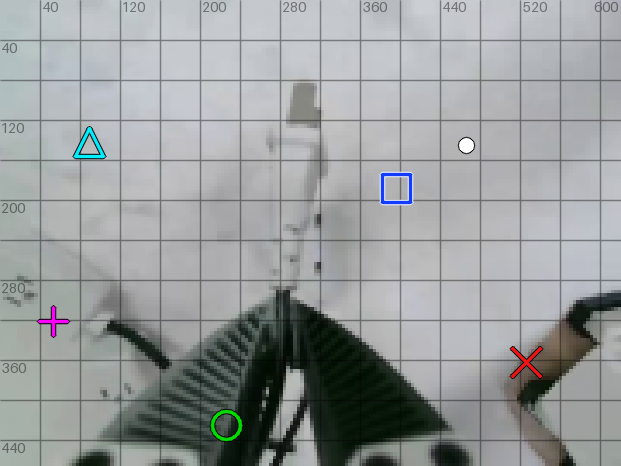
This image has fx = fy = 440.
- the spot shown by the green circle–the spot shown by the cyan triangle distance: 128 millimeters
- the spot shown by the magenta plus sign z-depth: 191 millimeters
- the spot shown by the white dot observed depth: 176 millimeters
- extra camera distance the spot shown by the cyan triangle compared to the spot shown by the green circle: 83 millimeters
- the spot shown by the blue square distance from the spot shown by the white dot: 32 millimeters
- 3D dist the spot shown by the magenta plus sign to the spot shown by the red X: 230 millimeters
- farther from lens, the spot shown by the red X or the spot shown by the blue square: the spot shown by the red X
